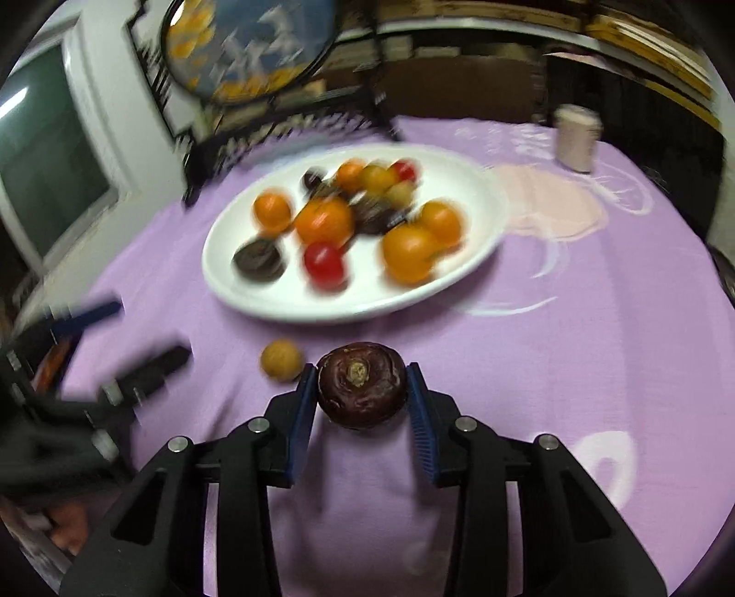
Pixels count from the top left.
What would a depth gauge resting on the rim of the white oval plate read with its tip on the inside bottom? 3 cm
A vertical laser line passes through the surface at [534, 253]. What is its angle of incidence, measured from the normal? 0 deg
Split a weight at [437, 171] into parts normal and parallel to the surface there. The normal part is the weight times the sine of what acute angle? 51 deg
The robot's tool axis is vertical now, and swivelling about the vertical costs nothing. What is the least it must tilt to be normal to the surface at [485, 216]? 48 deg
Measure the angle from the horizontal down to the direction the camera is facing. 48 deg
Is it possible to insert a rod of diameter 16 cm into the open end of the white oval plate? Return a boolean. true
